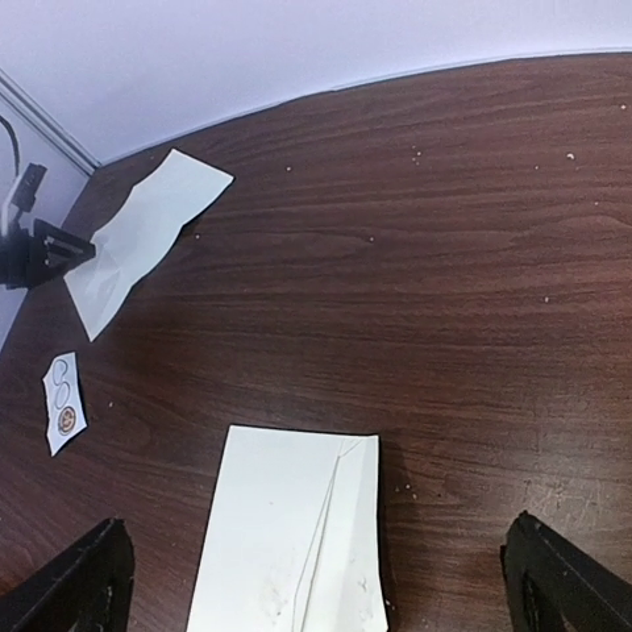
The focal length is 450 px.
**Question:** If I jog the gripper right, will it be heading away from the small white card at pixel [66, 421]? (yes/no)
**Answer:** yes

**Question:** Which way must the small white card at pixel [66, 421] move to reach the envelope at pixel [289, 562], left or right?
**Answer:** right

**Question:** Does moving the gripper forward 60 cm result in the fingertips passing the small white card at pixel [66, 421]? (yes/no)
**Answer:** yes

**Question:** Does forward motion of 5 cm put the gripper's fingertips on the far side of the point level with the envelope at pixel [289, 562]? (yes/no)
**Answer:** no

**Question:** Is the small white card at pixel [66, 421] down or up from the envelope at pixel [289, 562], going by the image?
**Answer:** up

